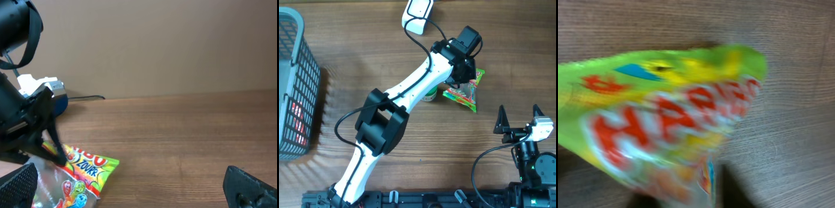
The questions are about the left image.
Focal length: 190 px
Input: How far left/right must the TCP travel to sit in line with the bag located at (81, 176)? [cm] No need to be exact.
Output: 8 centimetres to the left
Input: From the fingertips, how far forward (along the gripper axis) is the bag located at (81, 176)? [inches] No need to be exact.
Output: ~6 inches
